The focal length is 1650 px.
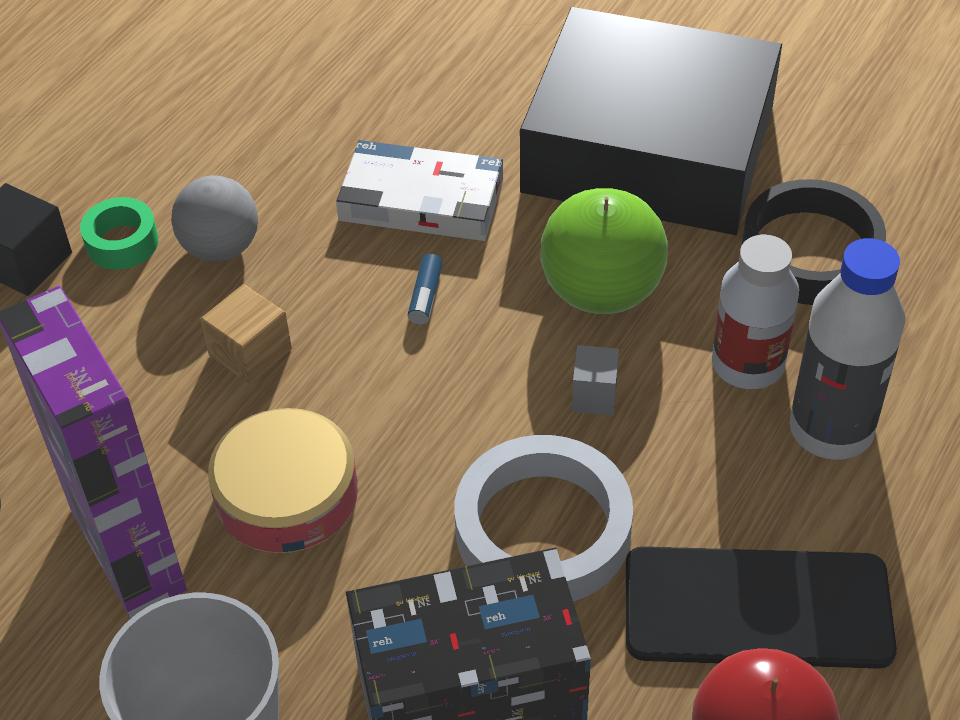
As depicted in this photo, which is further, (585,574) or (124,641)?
(585,574)

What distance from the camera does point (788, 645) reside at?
90.4cm

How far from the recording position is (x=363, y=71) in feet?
4.02

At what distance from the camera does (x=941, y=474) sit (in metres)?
0.98

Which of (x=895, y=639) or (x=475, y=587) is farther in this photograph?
(x=895, y=639)

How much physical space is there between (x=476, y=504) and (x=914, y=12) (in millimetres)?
568

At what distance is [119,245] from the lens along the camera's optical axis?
1.09 m

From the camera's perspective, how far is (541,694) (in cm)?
83.8

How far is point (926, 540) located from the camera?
955 mm

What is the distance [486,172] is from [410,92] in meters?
0.12

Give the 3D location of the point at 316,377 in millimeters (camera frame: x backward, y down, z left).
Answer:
(-1041, 11, 103)

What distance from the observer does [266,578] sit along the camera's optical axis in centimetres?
94.8

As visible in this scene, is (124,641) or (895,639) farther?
(895,639)

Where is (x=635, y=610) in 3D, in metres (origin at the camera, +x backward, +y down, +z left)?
(-0.920, 0.140, -0.087)

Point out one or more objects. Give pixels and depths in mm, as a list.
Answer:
- battery (425,289): 1067 mm
- phone (758,605): 920 mm

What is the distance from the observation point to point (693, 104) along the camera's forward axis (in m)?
1.10

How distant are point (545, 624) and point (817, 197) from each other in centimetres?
41.6

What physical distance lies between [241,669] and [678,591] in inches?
9.81
